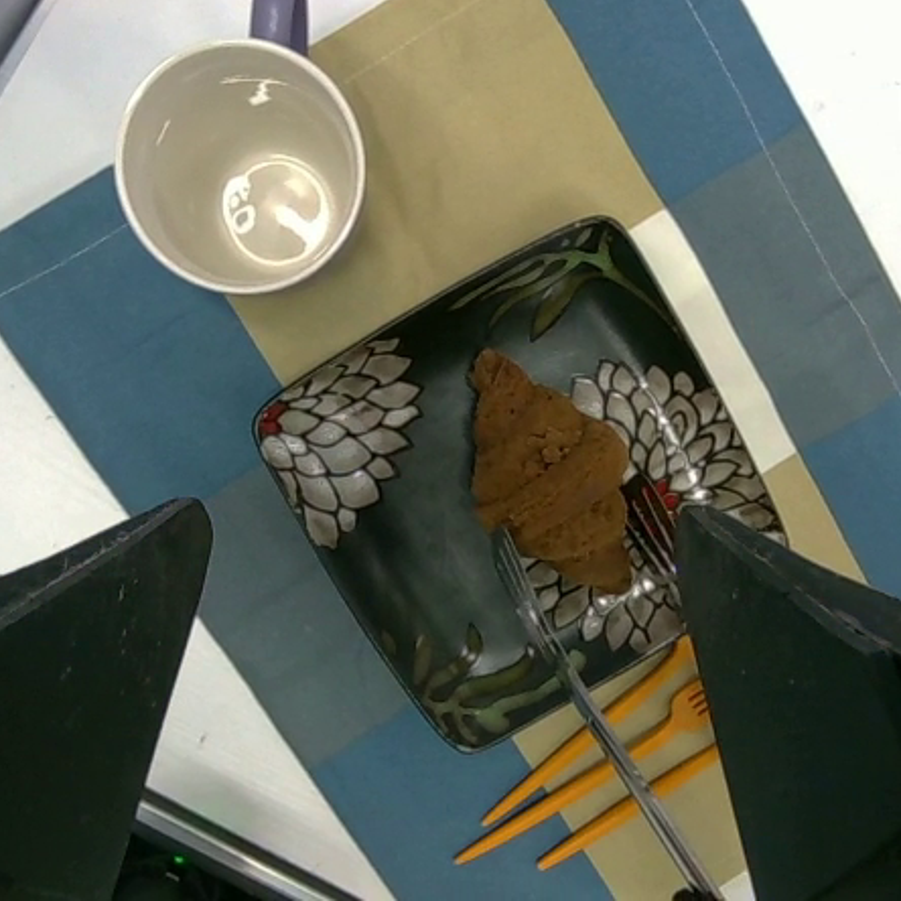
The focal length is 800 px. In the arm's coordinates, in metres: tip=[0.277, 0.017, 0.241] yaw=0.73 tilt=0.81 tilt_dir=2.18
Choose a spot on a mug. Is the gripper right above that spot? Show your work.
Mug: at (242, 155)
Going straight down, the gripper lands at: (403, 423)
Offset right in the image ≈ -0.068 m
Offset up in the image ≈ 0.114 m
Image right, in the arm's axes = (cos(yaw), sin(yaw)) = (cos(0.73), sin(0.73)) = (0.745, 0.667)
Image up, in the arm's axes = (-sin(yaw), cos(yaw)) = (-0.667, 0.745)
Move = offset right · image right + offset up · image up = -0.068 · (0.745, 0.667) + 0.114 · (-0.667, 0.745) = (-0.127, 0.040) m
New position = tip + move = (0.277, 0.017) + (-0.127, 0.040) = (0.150, 0.057) m
Distance to move = √((-0.127)² + 0.040²) = 0.133 m
Lined up (within 0.02 m)? 0.133 ≥ 0.02, so no
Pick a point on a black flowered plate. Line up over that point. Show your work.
Black flowered plate: at (368, 449)
Going straight down, the gripper lands at: (403, 423)
Offset right in the image ≈ -0.016 m
Offset up in the image ≈ -0.012 m
Image right, in the arm's axes = (cos(yaw), sin(yaw)) = (cos(0.73), sin(0.73)) = (0.745, 0.667)
Image up, in the arm's axes = (-sin(yaw), cos(yaw)) = (-0.667, 0.745)
Move = offset right · image right + offset up · image up = -0.016 · (0.745, 0.667) + (-0.012) · (-0.667, 0.745) = (-0.004, -0.020) m
New position = tip + move = (0.277, 0.017) + (-0.004, -0.020) = (0.273, -0.003) m
Distance to move = √((-0.004)² + (-0.020)²) = 0.02040 m
Lined up before moving (within 0.02 m)? 0.02040 ≥ 0.02, so no
